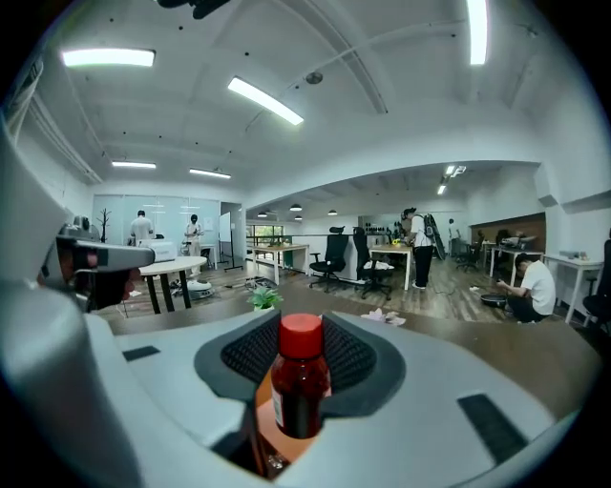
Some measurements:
Depth reading at point (243, 229)?
A) 5.51 m B) 2.91 m
A) 5.51 m

Ranking point (214, 275) and point (386, 295) by distance from the camera, which comes out farther?
A) point (386, 295) B) point (214, 275)
B) point (214, 275)

I'm checking: point (244, 211) further than 2.4 m from the camera?
A) Yes B) No
A) Yes

Guess how far point (194, 145) is from the lens.
A) 1.52 m B) 3.12 m
B) 3.12 m

Is point (202, 175) farther from the camera than point (360, 270), or is it the other way around?
A) point (202, 175) B) point (360, 270)
A) point (202, 175)

